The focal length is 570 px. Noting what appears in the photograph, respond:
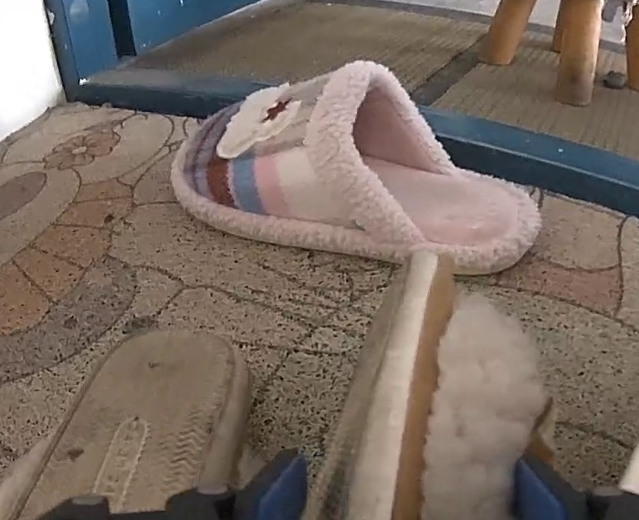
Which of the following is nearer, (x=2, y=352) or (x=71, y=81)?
(x=2, y=352)

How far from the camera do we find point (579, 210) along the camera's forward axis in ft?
1.259

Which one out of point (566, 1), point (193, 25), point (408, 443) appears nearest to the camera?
point (408, 443)

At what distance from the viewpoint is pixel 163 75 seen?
0.624 metres

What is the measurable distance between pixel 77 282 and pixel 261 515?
0.324 metres

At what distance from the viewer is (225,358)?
22.0 centimetres

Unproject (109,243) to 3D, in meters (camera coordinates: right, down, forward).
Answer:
(-0.154, -0.015, 0.402)

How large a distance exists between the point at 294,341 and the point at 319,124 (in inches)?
5.06

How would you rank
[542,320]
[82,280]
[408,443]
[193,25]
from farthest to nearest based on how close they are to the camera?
1. [193,25]
2. [82,280]
3. [542,320]
4. [408,443]

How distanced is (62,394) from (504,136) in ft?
1.204

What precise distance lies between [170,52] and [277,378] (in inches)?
25.93

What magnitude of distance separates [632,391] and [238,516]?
0.245 metres

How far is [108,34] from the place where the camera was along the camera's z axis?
2.203ft

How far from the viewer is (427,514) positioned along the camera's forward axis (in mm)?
114

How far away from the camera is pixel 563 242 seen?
0.357 meters

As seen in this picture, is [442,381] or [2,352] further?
[2,352]

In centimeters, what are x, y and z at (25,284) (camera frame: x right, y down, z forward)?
(-21.4, 1.2, 37.8)

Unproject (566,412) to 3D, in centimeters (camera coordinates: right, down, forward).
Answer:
(11.9, 7.3, 25.3)

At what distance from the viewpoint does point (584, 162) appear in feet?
1.313

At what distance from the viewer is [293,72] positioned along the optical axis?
29.28 inches

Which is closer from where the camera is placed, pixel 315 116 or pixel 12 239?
pixel 315 116

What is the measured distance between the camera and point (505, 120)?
60.0 cm

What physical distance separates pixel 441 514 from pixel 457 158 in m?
0.358
